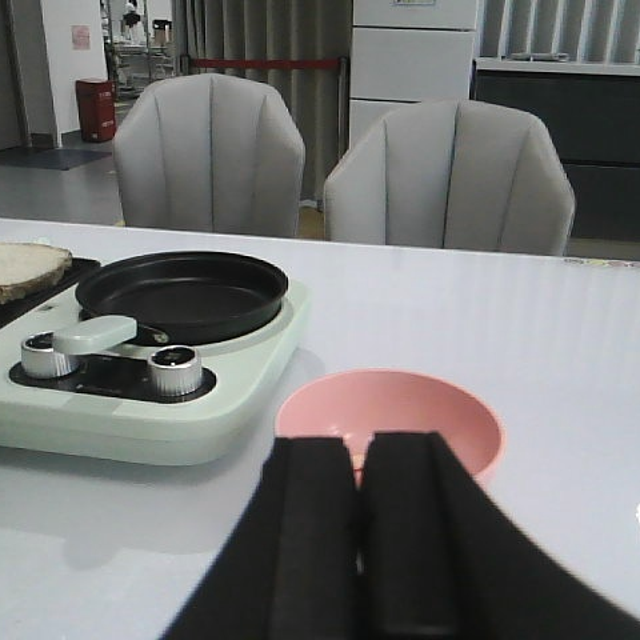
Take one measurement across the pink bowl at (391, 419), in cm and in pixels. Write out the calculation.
Real size ≈ 13.2 cm
Opposite edges: (276, 422), (501, 427)
Apparent size = √((501 - 276)² + (427 - 422)²) = 225 px
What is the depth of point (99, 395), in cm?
39.8
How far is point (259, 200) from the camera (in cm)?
178.1
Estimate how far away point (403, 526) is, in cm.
9.1
